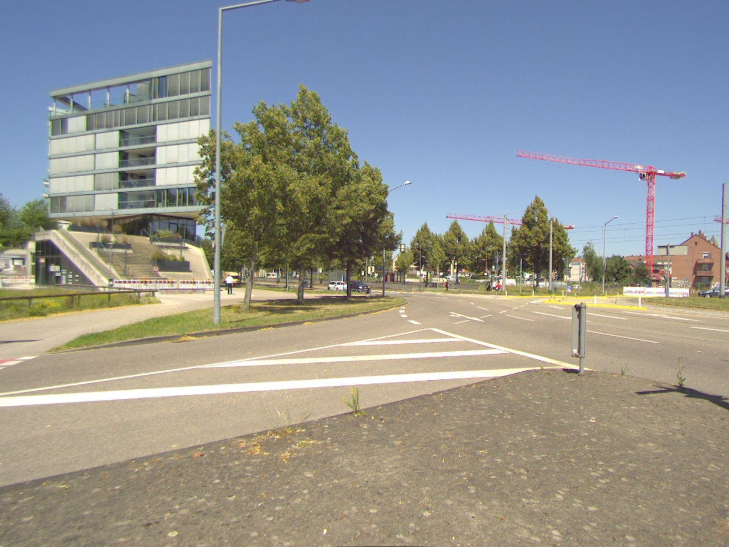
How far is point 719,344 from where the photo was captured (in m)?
9.56

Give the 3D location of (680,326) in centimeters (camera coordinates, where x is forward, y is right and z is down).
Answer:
(1282, 933, 151)

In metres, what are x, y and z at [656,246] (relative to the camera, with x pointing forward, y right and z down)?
(34.37, 23.02, -2.01)

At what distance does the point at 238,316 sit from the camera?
15.7m

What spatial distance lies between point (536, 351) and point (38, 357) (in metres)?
9.27

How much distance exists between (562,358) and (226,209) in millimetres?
17143

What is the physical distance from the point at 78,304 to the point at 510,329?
17576mm

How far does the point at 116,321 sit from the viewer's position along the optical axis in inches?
555

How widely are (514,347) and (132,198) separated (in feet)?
234

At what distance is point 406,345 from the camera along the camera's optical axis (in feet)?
31.8

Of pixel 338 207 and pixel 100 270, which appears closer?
pixel 338 207

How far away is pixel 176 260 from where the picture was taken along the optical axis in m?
51.8

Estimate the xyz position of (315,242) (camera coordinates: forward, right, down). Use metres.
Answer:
(29.06, -3.14, -1.93)

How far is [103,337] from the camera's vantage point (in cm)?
1062

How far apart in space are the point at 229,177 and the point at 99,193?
5987cm

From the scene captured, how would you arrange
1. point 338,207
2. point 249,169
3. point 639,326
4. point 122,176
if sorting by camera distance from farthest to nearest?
1. point 122,176
2. point 338,207
3. point 249,169
4. point 639,326

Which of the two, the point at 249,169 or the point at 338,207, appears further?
the point at 338,207

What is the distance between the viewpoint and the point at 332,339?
1051cm

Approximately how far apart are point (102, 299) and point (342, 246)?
14.0 metres

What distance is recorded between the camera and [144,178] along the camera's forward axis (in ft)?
228

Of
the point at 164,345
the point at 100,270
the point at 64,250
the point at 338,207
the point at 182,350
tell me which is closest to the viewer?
the point at 182,350

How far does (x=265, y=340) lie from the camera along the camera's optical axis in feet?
34.0

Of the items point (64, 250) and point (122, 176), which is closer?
point (64, 250)
